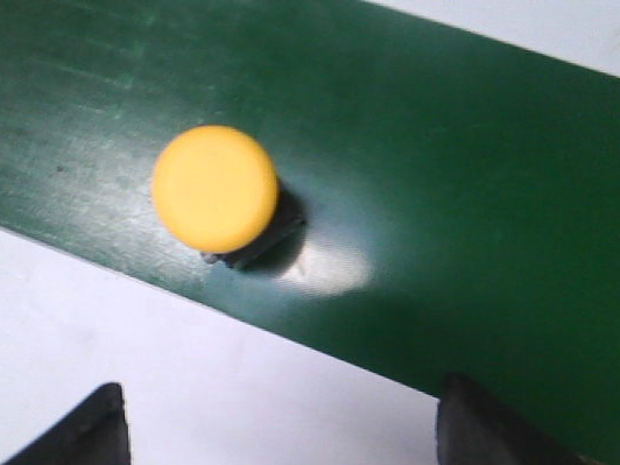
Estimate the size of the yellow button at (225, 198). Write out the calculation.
True size: about 4.0 cm
Edges: (170, 143), (260, 232)
Size in pixels = sqrt((260 - 170)^2 + (232 - 143)^2) = 127 px
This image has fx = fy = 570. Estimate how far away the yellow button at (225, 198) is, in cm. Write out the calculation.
Depth = focal length * true size / size in pixels = 570 * 4.0 / 127 = 18.0 cm
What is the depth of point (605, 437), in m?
0.226
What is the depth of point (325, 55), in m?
0.245
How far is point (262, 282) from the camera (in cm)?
24.3
